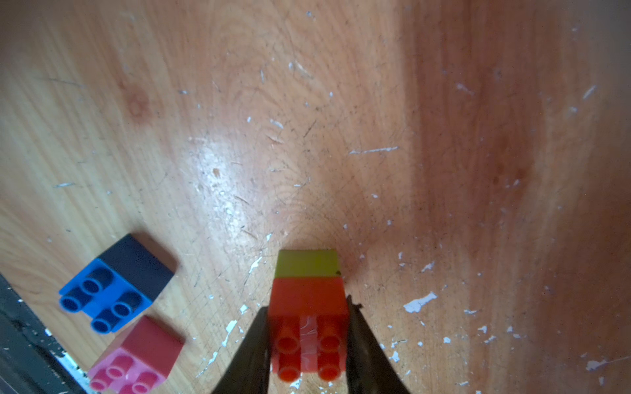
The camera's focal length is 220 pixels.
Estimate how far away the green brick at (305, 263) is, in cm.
10.6
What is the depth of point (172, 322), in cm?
13.5
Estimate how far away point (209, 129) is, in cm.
9.8
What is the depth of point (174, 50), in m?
0.088
